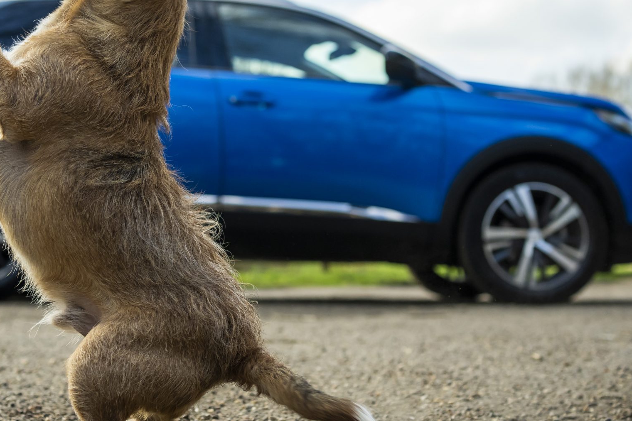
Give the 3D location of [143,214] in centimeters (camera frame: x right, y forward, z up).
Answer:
(-54, 242, -1)

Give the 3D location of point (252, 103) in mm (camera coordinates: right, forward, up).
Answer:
(-479, 5864, 809)

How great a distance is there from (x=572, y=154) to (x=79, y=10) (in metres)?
4.83

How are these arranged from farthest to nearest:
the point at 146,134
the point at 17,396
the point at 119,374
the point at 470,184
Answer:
the point at 470,184
the point at 17,396
the point at 146,134
the point at 119,374

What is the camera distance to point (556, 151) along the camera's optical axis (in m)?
6.49

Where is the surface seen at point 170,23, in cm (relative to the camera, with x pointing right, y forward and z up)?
(-50, 265, 65)

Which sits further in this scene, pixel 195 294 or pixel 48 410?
pixel 48 410

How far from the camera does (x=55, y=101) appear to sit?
2.34 metres

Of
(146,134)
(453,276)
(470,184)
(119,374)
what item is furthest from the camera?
(453,276)

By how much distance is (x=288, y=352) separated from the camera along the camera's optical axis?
14.7ft

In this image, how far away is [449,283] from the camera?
25.4 feet

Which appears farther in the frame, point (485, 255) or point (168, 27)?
point (485, 255)

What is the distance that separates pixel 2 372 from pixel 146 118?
5.72 feet

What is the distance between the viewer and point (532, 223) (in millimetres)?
6447

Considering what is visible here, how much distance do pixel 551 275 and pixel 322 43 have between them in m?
2.62

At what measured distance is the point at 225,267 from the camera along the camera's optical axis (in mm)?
2566

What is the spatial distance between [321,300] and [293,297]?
25.4 inches

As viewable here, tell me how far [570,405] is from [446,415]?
1.91ft

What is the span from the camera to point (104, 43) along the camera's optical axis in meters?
2.52

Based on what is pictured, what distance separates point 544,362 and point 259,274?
7473 millimetres

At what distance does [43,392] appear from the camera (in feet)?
10.7

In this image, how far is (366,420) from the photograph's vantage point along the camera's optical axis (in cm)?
227

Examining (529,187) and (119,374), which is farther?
(529,187)
